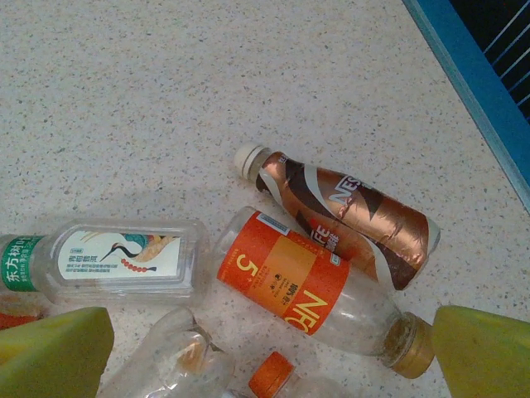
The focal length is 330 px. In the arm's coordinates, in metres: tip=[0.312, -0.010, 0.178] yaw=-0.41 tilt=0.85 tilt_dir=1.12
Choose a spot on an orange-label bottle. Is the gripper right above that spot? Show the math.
Orange-label bottle: pixel (286, 278)
Spot straight below the gripper: (262, 331)
Offset right in the image ≈ 0.015 m
Offset up in the image ≈ 0.031 m
Image right, in the arm's axes = (cos(yaw), sin(yaw)) = (cos(-0.41), sin(-0.41)) = (0.917, -0.399)
Image up, in the arm's axes = (-sin(yaw), cos(yaw)) = (0.399, 0.917)
Move = offset right · image right + offset up · image up = 0.015 · (0.917, -0.399) + 0.031 · (0.399, 0.917) = (0.026, 0.022) m
Goal = tip + move = (0.312, -0.010) + (0.026, 0.022) = (0.338, 0.012) m
Length of the move = √(0.026² + 0.022²) = 0.034 m
Lined up (within 0.02 m)? 0.034 ≥ 0.02, so no
